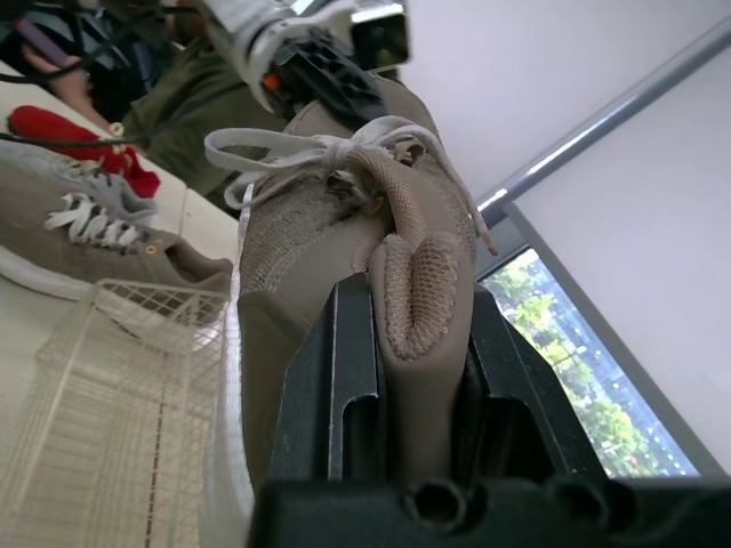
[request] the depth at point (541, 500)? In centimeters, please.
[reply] Roughly 5.0 centimeters
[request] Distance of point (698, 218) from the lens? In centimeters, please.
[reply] Roughly 83.6 centimeters
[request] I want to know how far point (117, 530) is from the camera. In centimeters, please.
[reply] Roughly 32.8 centimeters
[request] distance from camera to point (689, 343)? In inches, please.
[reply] Roughly 31.3 inches
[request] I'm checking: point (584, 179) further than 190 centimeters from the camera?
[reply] No
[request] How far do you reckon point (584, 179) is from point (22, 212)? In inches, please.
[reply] Roughly 37.7 inches
